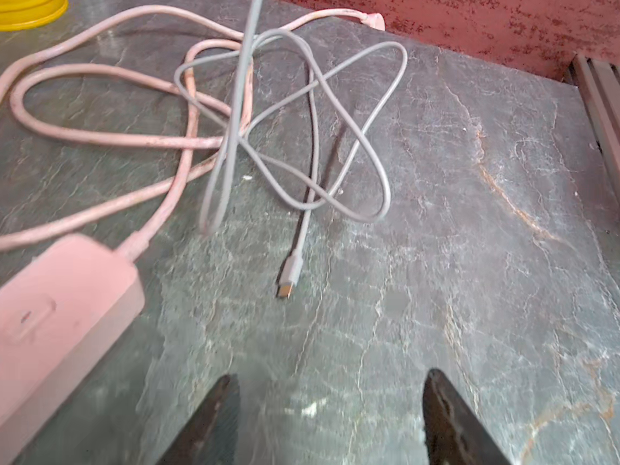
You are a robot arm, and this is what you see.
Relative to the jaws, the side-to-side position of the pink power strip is 11.5 cm to the left.
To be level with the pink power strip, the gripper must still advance 4.7 cm.
